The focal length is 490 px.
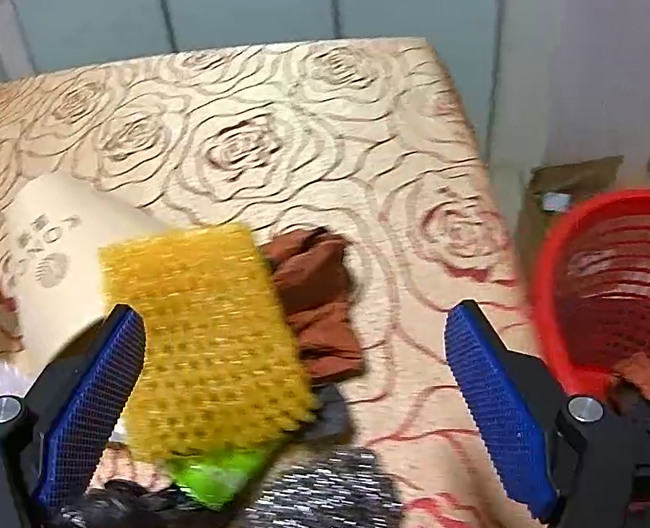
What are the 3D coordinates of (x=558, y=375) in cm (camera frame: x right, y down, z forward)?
(10.7, 5.4, 20.5)

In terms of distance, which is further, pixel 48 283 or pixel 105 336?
pixel 48 283

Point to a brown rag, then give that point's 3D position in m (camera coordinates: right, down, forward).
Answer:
[316,301], at (-0.004, 0.017, 0.218)

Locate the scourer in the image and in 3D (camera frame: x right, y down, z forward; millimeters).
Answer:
(323, 518), at (0, 78, 136)

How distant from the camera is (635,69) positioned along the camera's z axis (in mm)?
794

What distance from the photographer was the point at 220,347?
0.161 meters

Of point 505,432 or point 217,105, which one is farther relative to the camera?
point 217,105

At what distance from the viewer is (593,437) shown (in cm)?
7.1

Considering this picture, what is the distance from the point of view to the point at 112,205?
19.8 centimetres

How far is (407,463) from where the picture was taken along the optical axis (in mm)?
186

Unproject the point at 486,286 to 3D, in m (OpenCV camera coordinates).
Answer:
(0.082, 0.013, 0.242)

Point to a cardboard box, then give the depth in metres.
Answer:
(563, 188), 0.986 metres

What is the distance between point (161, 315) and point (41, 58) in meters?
1.099

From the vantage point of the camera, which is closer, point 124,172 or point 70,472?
point 70,472

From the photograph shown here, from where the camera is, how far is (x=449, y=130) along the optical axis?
1.104ft

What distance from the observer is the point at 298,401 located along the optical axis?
17.1 cm

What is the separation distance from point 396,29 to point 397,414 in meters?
0.975

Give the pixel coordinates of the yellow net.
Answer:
[204, 342]

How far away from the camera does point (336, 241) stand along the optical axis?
21.2 cm

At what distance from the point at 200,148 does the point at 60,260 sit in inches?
7.60

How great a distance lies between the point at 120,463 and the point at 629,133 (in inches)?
43.83
